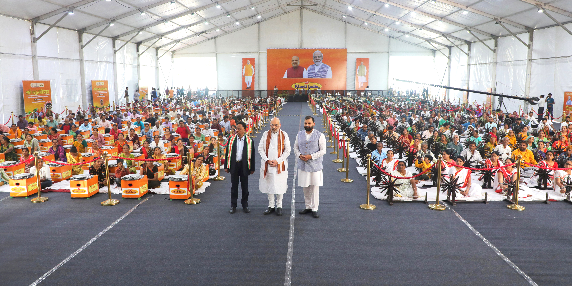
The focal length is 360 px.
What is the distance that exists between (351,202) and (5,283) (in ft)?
16.3

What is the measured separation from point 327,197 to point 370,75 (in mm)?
32425

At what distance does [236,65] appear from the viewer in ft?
124

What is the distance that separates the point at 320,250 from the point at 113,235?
2921mm

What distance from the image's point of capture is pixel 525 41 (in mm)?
20297

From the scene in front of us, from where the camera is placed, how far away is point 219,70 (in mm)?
38156

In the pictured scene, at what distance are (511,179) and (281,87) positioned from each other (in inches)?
1262

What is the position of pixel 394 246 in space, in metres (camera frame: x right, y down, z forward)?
(1.41, 1.36, 4.70)

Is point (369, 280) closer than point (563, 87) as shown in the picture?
Yes

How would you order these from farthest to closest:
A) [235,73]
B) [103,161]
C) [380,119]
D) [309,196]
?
[235,73], [380,119], [103,161], [309,196]

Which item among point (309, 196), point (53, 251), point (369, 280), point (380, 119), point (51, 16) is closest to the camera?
point (369, 280)

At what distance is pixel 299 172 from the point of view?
563 cm

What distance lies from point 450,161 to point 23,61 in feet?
60.9

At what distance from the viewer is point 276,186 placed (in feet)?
18.3

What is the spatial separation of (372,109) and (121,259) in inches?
719

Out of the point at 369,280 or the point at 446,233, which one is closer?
the point at 369,280

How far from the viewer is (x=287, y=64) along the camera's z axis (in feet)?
122

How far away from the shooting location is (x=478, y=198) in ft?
21.6

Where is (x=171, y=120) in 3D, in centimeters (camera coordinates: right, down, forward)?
(-516, -100, 1627)

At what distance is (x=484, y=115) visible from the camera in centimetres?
1599

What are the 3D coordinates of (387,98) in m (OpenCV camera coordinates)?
(8.51, -3.69, 30.25)

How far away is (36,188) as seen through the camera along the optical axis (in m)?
7.07

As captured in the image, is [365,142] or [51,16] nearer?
[365,142]
